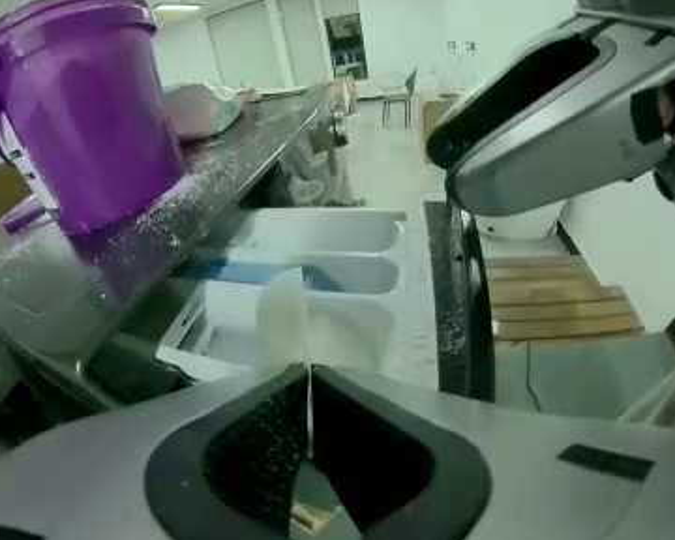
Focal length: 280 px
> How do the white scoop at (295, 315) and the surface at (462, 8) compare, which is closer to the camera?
the white scoop at (295, 315)
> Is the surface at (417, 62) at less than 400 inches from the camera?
yes
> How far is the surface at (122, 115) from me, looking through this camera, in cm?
14.5 centimeters
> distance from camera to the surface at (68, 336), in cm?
9.5 centimeters
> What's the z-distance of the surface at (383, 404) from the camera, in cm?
8.6 centimeters
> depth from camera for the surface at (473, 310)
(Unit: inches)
5.8 inches
